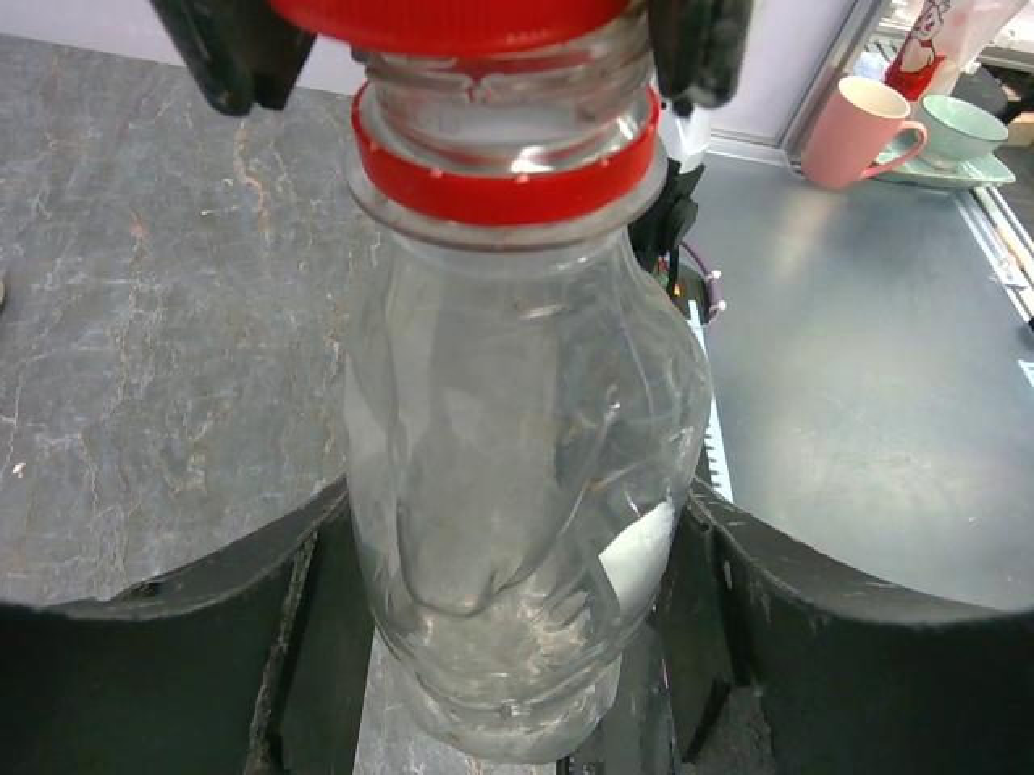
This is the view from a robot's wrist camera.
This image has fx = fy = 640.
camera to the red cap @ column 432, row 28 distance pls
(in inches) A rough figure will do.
2 in

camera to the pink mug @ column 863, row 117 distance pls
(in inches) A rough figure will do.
27 in

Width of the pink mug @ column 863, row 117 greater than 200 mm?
no

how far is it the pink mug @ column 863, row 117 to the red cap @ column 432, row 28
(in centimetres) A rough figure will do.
78 cm

